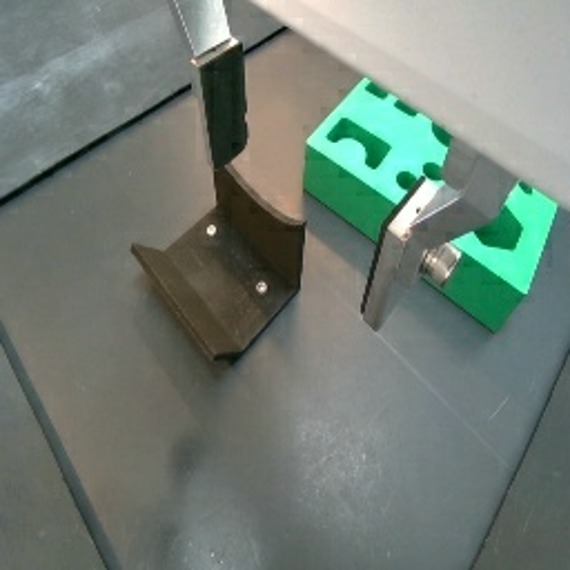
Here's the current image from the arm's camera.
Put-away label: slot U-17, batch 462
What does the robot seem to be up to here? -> It seems to be moving its open, empty gripper above a black holder and a green block with cutouts, though the exact task isn't clear.
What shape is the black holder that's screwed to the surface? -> An open, curved cradle
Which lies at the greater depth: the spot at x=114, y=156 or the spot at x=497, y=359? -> spot at x=114, y=156
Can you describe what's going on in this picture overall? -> A gripper's two metal fingers with dark pads reach over a dark grey surface. Beneath them are a black cradle-like holder fastened with two screws and a green block with variously shaped cutouts. The surface is otherwise mostly bare, with some scuffs and light reflections.
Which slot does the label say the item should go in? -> The label says it should go in slot U-17.
